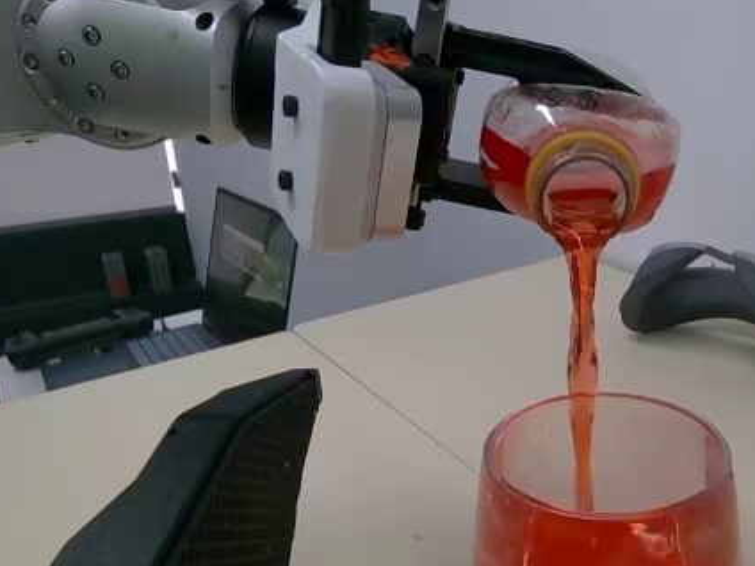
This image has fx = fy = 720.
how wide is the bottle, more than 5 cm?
yep
